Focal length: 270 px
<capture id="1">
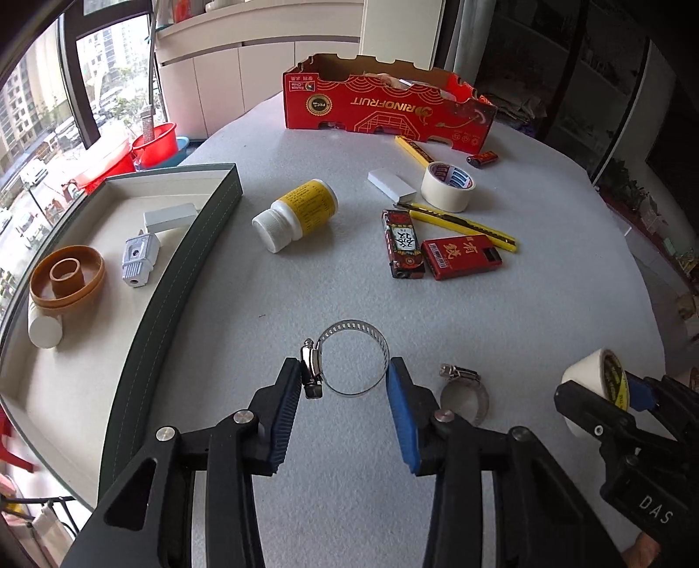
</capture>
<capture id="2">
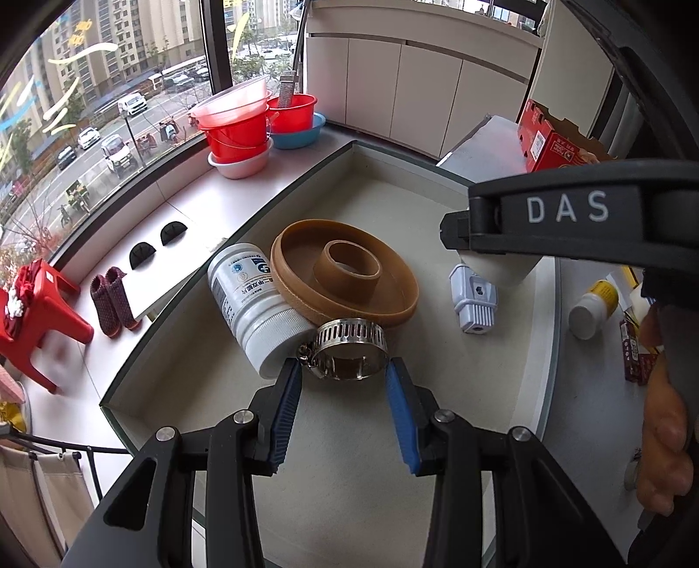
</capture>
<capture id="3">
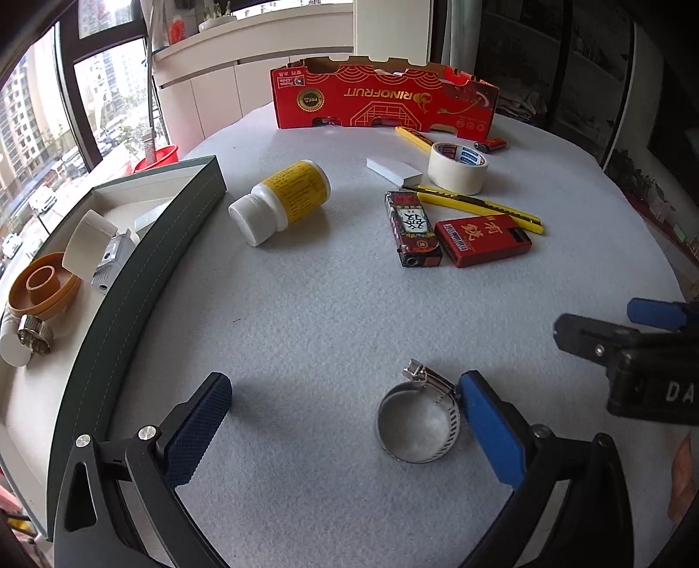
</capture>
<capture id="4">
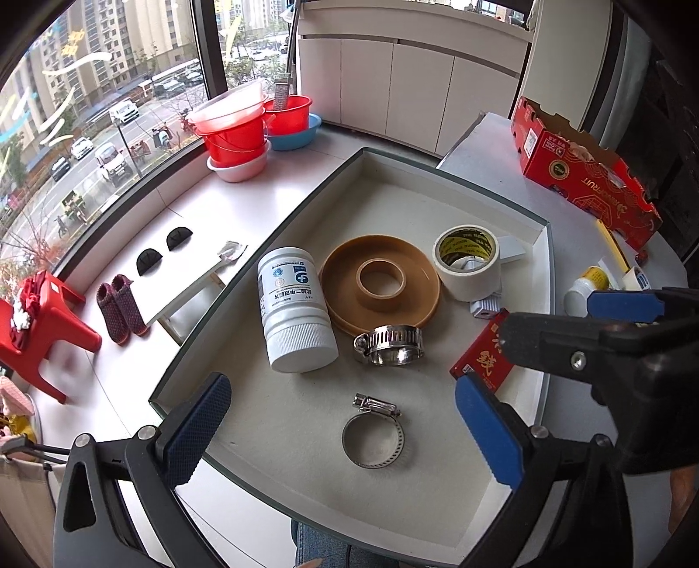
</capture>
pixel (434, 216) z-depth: 0.24 m.
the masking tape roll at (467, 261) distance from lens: 0.18 m.
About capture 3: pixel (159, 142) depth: 1.21 m.
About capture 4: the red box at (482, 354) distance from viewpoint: 0.16 m.
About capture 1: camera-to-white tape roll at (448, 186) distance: 0.22 m.
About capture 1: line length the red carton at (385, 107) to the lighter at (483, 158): 0.15 m.
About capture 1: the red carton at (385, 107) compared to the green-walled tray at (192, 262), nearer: The green-walled tray.
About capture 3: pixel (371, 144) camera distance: 0.26 m.
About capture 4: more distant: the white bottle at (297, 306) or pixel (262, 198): Pixel (262, 198).
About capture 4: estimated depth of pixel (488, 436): 0.07 m.
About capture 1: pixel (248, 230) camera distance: 0.21 m.
